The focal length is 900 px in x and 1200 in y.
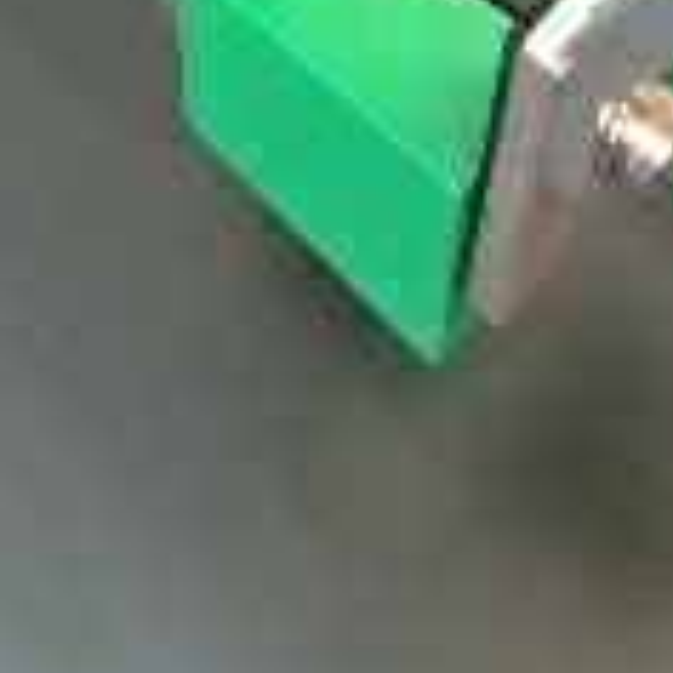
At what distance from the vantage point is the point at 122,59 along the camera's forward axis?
0.804ft

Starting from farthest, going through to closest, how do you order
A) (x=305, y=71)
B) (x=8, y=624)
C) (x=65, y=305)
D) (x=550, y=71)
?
(x=65, y=305) > (x=8, y=624) > (x=305, y=71) > (x=550, y=71)

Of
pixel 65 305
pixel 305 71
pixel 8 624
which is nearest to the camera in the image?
pixel 305 71

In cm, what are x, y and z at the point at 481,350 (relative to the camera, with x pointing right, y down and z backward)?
(3.2, 0.2, -20.3)

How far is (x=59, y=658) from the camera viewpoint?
0.167 metres

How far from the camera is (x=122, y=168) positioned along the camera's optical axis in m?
0.225

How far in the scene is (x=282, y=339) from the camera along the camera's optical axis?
203 millimetres

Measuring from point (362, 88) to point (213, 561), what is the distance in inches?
3.06

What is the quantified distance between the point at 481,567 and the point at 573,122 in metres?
0.085

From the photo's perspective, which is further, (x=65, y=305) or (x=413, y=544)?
(x=65, y=305)

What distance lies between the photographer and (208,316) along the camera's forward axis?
0.672 feet

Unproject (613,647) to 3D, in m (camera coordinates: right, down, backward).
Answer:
(0.052, 0.044, -0.173)

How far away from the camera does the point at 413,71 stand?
0.143m

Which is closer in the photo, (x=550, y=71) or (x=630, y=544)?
(x=550, y=71)

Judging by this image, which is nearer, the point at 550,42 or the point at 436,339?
the point at 550,42

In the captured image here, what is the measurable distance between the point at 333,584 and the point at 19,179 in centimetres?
11.4

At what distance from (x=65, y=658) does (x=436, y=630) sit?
0.070 m

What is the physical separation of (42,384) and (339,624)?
76mm

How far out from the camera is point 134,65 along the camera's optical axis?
24.4 cm

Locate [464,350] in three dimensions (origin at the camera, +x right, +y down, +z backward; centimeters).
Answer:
(2.9, 0.2, -20.3)

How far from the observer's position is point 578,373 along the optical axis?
0.202 m

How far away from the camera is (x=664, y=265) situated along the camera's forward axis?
21.7 centimetres

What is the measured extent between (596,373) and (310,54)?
0.094m
